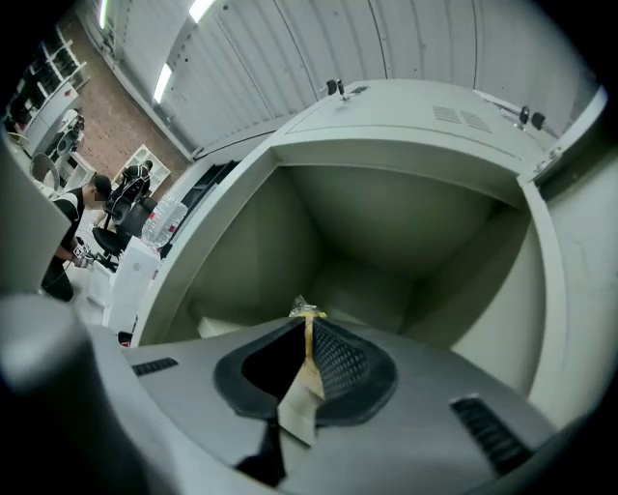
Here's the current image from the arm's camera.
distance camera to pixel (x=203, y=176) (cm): 272.8
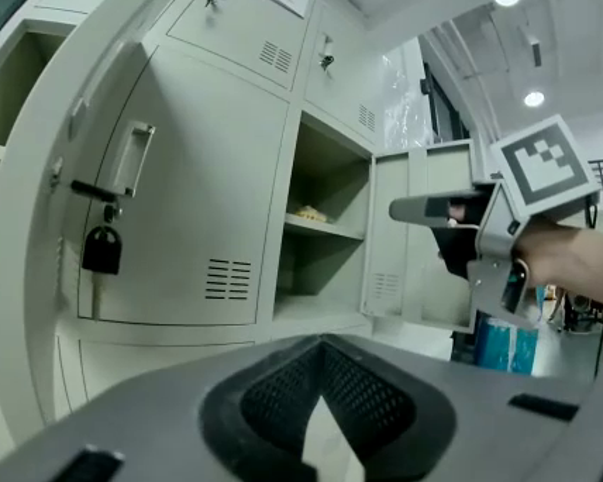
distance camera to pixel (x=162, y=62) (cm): 24.1
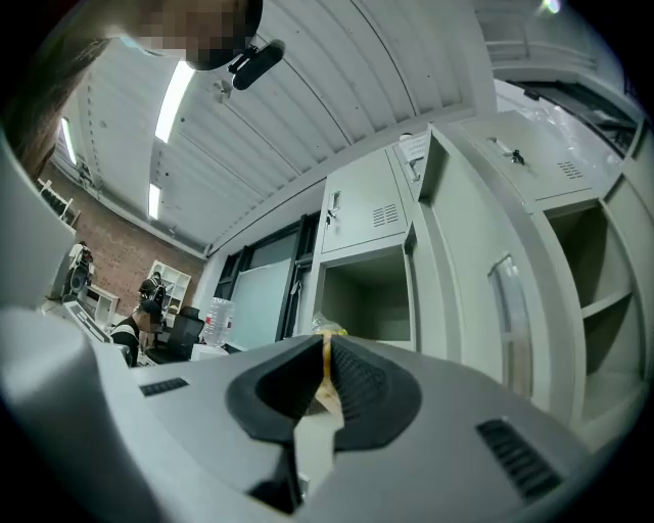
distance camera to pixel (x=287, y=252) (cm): 209.5
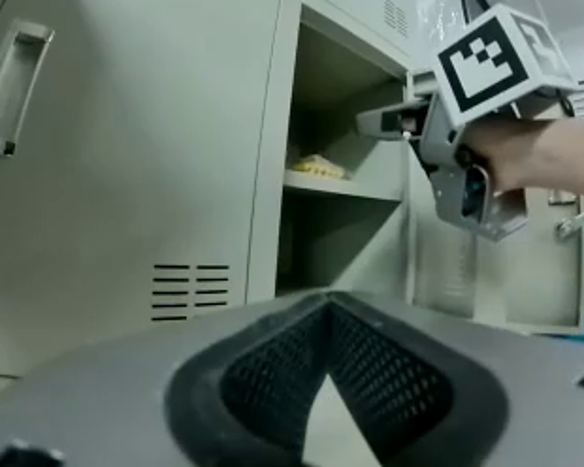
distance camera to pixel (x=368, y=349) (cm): 9.4
